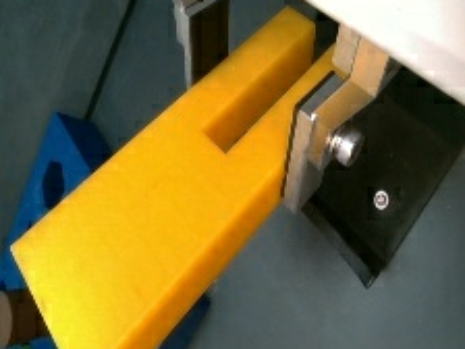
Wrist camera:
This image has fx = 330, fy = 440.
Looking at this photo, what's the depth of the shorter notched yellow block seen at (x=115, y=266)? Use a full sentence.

The depth of the shorter notched yellow block seen at (x=115, y=266) is 4.7 inches.

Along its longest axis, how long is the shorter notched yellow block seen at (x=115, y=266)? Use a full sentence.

The overall length of the shorter notched yellow block seen at (x=115, y=266) works out to 6.3 inches.

